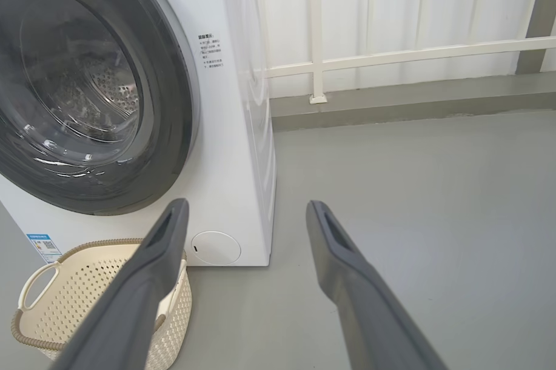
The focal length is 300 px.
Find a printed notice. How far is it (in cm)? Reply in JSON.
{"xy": [210, 43], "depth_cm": 41.7}
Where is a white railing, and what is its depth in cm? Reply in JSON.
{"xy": [318, 66], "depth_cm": 115.4}
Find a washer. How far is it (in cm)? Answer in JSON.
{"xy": [80, 43], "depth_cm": 48.5}
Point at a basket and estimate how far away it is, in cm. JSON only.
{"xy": [45, 322], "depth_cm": 53.5}
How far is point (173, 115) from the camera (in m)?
0.428
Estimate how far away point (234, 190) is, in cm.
53.9
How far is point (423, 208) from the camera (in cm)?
72.9
